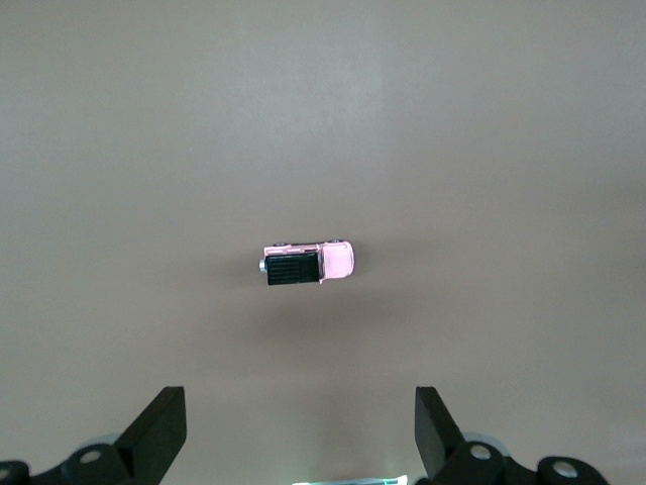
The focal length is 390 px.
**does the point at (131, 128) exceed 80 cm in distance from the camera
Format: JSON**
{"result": false}

